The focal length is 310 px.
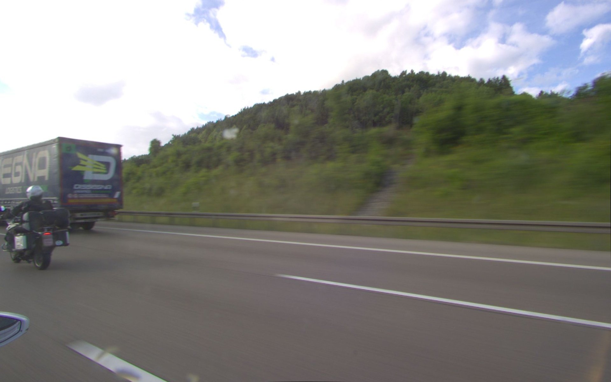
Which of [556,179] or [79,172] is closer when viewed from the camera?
[79,172]

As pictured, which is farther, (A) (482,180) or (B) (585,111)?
(B) (585,111)

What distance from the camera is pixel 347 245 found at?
1025 centimetres

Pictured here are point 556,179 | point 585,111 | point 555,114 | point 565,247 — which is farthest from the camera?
point 555,114

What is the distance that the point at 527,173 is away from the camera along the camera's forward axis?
16073 millimetres

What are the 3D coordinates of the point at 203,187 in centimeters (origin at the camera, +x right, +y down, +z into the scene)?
(-985, -83, 3014)

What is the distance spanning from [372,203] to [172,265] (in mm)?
14336

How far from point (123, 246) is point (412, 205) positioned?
13.9m

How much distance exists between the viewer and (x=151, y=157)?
143 ft

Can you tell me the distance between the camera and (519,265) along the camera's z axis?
7.03 meters

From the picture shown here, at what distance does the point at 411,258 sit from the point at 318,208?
11.7 meters

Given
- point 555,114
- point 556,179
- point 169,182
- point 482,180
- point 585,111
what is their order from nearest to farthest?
point 556,179 < point 482,180 < point 585,111 < point 555,114 < point 169,182

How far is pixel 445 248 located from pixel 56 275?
973 cm

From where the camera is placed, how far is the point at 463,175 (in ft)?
56.2

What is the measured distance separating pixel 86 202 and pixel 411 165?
19311 mm

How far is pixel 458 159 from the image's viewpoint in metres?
21.8

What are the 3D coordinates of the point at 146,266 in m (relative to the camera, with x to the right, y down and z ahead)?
(-3.61, 1.53, 7.07)

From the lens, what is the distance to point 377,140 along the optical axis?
27.4 meters

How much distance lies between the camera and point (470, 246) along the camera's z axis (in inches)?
387

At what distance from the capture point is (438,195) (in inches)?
691

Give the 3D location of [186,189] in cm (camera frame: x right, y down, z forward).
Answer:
(-1108, -62, 2899)

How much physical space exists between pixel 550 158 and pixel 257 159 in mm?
23828

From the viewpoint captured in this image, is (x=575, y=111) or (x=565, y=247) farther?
(x=575, y=111)
